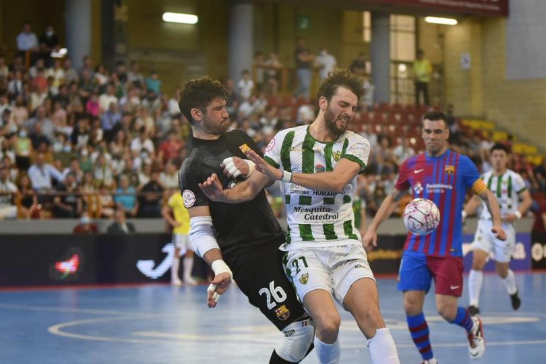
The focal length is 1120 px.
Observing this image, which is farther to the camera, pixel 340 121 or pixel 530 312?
pixel 530 312

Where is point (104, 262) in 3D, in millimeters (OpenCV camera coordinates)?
(-3415, 1638, 22889)

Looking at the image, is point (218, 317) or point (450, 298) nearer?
point (450, 298)

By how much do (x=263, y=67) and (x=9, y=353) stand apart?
21.8 metres

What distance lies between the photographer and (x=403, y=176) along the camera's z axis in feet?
35.3

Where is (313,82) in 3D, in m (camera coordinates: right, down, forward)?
(1.33, -3.28, 37.15)

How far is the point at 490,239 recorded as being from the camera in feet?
50.6

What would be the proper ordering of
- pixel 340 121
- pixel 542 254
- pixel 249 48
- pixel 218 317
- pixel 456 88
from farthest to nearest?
pixel 456 88, pixel 249 48, pixel 542 254, pixel 218 317, pixel 340 121

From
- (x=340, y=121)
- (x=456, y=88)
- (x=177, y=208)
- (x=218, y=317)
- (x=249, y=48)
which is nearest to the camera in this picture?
(x=340, y=121)

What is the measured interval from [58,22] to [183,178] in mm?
30525

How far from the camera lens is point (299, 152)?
7.54 meters

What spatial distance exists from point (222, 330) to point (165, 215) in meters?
9.24

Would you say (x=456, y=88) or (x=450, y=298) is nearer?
(x=450, y=298)

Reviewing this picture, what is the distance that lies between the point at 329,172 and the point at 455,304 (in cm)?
348

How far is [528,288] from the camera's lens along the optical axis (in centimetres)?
2151

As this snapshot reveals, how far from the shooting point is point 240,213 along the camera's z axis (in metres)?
7.65

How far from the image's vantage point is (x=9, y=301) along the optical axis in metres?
18.9

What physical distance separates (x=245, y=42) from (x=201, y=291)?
14049 millimetres

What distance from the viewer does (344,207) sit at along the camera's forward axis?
7580mm

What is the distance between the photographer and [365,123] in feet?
107

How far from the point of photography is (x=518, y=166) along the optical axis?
33111 mm

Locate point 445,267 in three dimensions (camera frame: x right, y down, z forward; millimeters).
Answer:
(1590, 784, 10261)

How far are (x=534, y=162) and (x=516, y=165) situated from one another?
3130 mm
